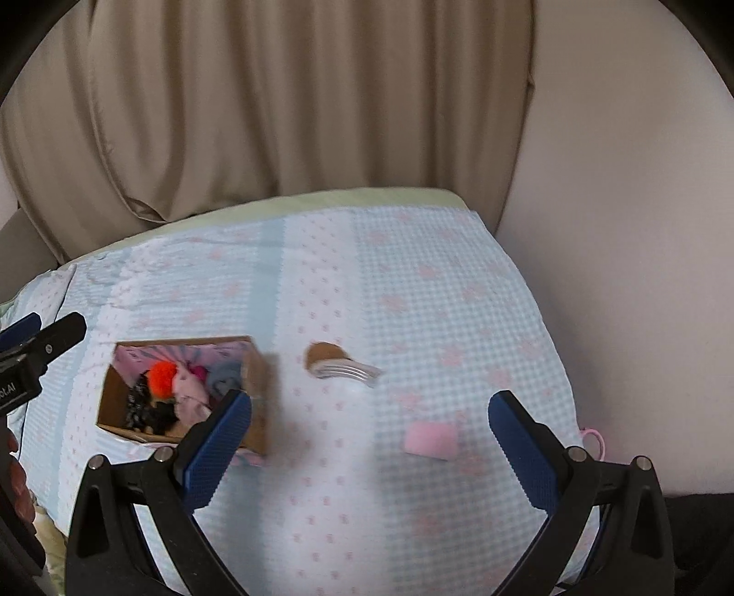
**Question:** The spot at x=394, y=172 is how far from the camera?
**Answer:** The camera is 84.5cm from the spot at x=394, y=172.

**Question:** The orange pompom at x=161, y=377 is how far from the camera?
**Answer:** Depth: 39.4cm.

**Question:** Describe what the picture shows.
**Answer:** Black gripper fingers with blue pads reach over a bed with a pale patterned cover, where an open box of soft-looking items sits near a brown object with pale bristles or teeth and a small pink item, with beige curtains behind.

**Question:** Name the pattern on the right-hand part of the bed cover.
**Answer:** Small checks with pink flowers

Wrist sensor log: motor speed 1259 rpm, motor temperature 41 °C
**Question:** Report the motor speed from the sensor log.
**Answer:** 1259 rpm

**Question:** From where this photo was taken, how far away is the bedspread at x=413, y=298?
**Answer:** 55.4cm from the camera.

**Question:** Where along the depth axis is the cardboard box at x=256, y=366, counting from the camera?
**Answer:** I'd estimate 40.7cm.

